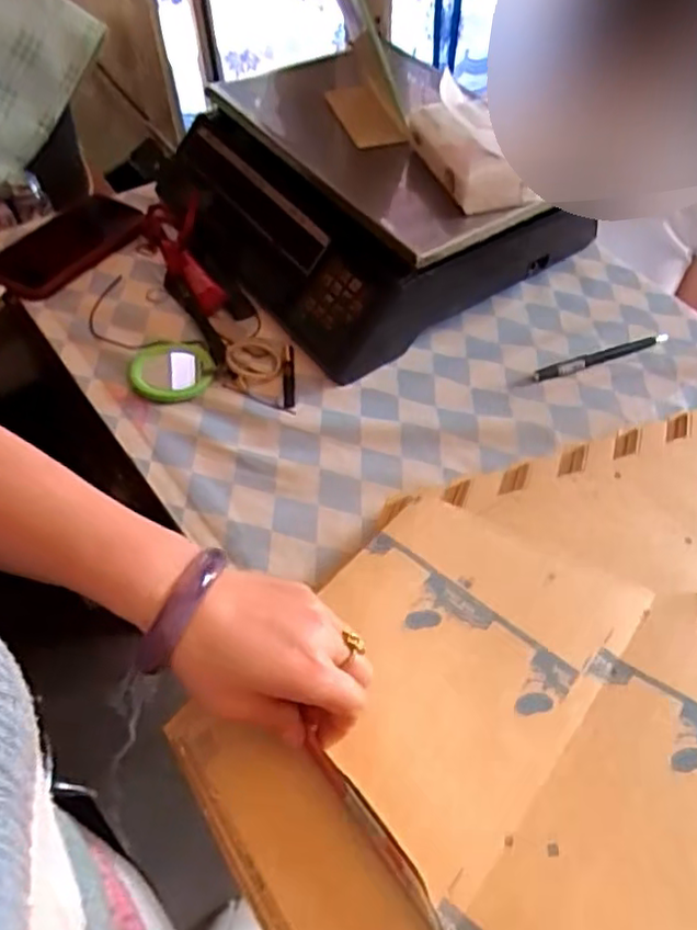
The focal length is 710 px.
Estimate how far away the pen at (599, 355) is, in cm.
66.1
